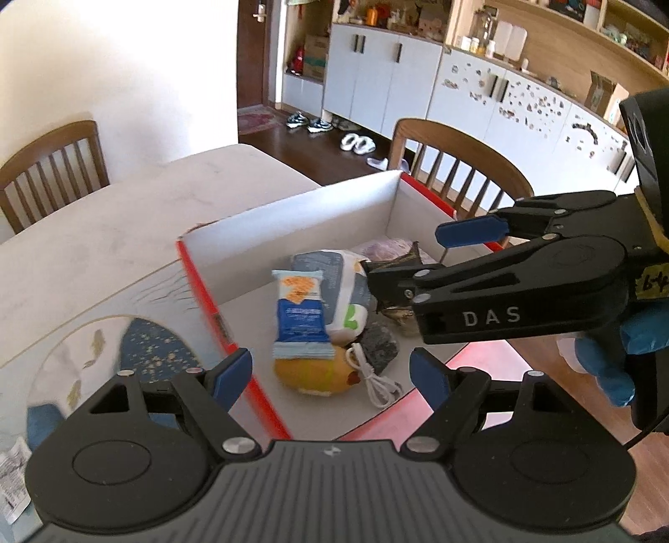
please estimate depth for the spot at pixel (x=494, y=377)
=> Depth: 12.2 in.
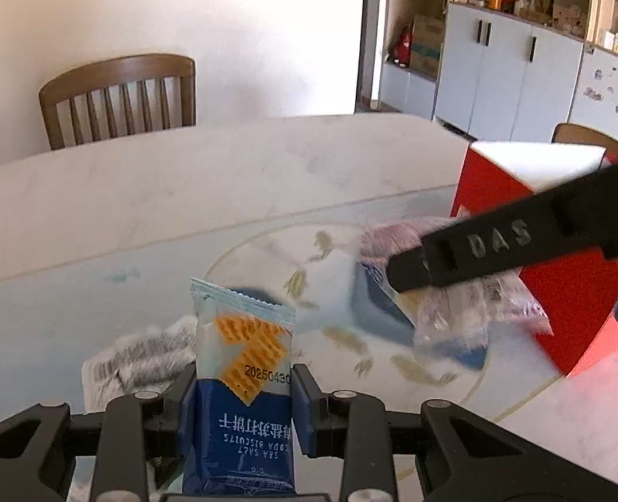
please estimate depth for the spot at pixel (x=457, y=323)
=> Depth: 6.4 in.
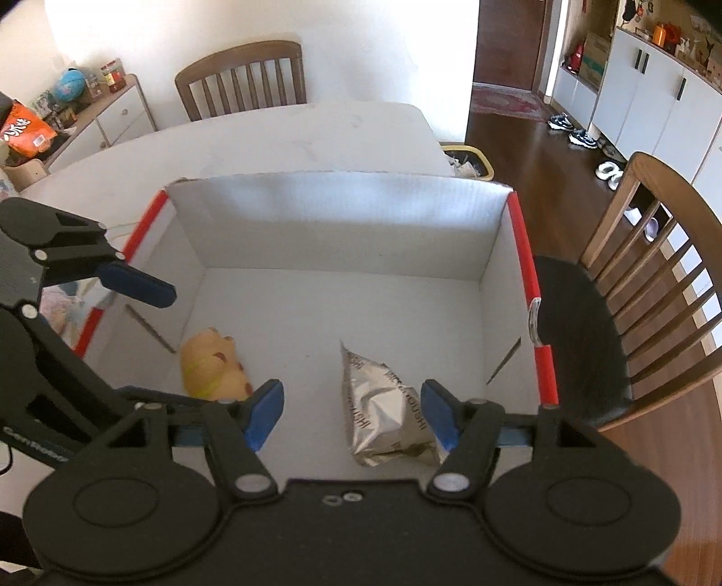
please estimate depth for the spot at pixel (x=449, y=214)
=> Depth: 9.1 in.
